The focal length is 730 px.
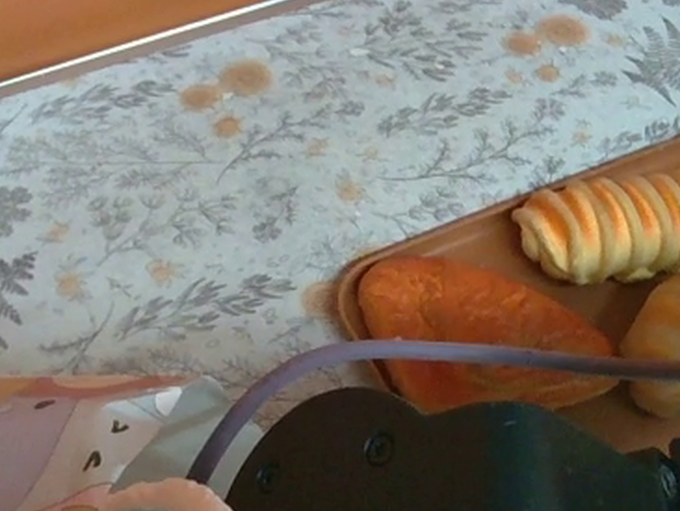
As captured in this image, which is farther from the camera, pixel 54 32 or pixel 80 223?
pixel 54 32

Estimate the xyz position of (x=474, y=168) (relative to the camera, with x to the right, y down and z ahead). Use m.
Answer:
(0.092, -0.060, 0.515)

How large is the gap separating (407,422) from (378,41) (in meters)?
0.51

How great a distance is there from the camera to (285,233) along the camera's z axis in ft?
1.55

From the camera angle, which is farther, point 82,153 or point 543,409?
point 82,153

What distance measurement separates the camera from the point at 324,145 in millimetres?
522

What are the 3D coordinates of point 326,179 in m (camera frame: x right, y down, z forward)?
(-0.010, -0.051, 0.502)

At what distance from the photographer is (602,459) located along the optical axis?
11.6 cm

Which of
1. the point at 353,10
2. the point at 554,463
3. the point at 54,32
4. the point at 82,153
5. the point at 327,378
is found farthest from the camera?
the point at 353,10

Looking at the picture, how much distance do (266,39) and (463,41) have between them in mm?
157

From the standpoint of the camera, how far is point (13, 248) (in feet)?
1.49

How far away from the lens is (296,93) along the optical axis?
0.55m

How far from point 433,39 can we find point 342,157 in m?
0.15

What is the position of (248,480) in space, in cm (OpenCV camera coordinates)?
(-1.8, 4.5, 14.1)

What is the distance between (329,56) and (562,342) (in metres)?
0.31

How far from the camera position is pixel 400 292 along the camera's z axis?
41.2cm

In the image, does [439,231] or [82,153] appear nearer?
[439,231]

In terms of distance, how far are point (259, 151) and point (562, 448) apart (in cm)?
42.9

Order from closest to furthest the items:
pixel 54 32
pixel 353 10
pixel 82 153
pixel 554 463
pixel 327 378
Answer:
1. pixel 554 463
2. pixel 327 378
3. pixel 82 153
4. pixel 54 32
5. pixel 353 10

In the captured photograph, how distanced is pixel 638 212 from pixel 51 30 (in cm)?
45.0

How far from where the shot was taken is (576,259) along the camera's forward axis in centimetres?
42.9

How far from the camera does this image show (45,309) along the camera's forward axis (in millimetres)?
427

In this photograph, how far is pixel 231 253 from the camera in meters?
0.46
